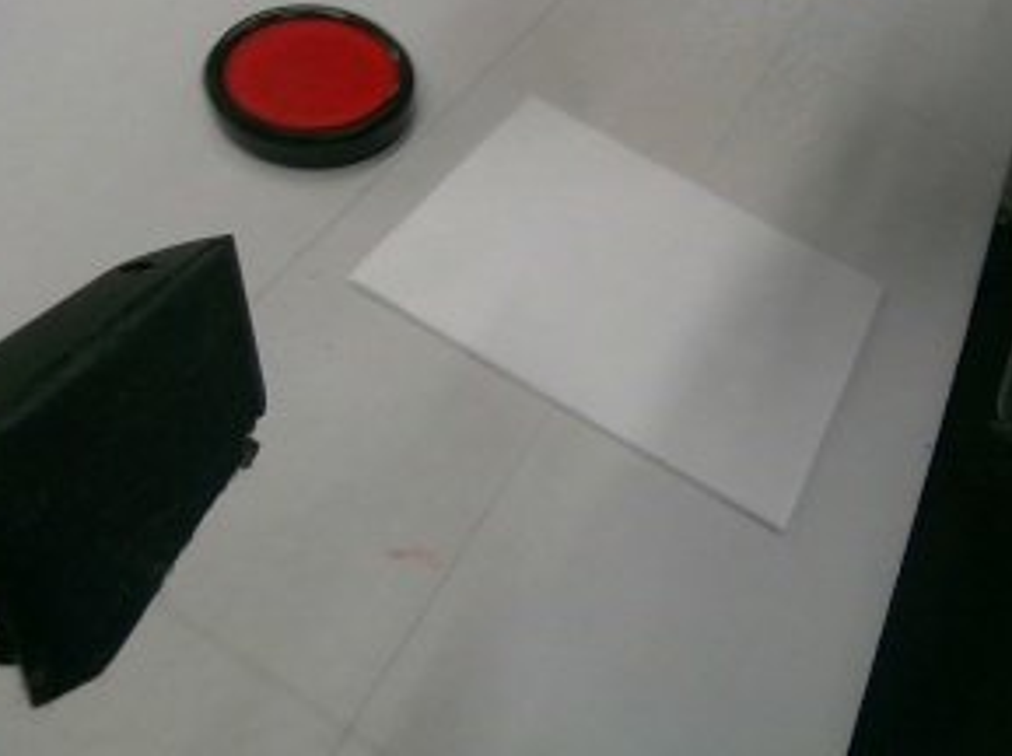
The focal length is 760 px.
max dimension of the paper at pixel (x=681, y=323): 15 centimetres
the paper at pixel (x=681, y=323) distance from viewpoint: 25 centimetres
